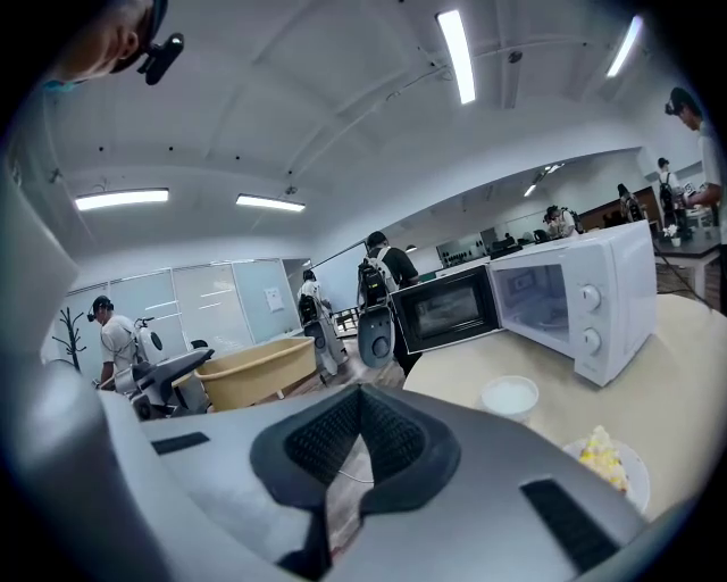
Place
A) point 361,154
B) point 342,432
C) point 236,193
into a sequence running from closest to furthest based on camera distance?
point 342,432, point 236,193, point 361,154

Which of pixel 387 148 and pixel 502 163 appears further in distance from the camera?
pixel 387 148

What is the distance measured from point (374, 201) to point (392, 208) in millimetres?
437

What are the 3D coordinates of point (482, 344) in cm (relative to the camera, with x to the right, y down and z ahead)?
(39.2, 15.9, 49.5)

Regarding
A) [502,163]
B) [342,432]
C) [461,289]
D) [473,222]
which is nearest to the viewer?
[342,432]

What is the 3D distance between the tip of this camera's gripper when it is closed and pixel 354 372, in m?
2.397

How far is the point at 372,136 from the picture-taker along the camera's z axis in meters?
2.446

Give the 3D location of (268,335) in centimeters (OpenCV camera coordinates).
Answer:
(-186.3, 75.4, 305.3)

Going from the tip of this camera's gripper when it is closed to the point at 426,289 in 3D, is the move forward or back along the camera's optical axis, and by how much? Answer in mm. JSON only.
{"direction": "forward", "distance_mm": 474}

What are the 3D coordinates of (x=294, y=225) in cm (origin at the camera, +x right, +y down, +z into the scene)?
(-177.6, -183.1, 402.3)

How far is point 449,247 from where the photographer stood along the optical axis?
393.8cm

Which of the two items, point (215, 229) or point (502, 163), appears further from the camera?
point (215, 229)

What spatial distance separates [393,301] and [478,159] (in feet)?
10.666

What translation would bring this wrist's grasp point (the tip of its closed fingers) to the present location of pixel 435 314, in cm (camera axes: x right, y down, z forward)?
(26.3, 0.8, 48.2)

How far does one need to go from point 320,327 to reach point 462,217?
13.454 feet

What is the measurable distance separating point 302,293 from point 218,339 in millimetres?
1747

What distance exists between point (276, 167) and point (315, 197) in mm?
1170

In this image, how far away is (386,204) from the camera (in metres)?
3.102

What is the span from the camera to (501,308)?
1.618ft

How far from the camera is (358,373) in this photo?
2.211 metres

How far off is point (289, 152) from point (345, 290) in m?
2.616

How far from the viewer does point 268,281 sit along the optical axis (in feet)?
10.949

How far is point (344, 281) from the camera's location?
2664mm

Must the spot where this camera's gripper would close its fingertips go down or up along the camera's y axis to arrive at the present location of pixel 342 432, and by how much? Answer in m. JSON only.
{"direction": "down", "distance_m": 0.024}

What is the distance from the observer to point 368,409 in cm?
9.2

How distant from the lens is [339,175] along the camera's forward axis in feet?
10.565

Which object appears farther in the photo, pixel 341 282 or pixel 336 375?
pixel 341 282
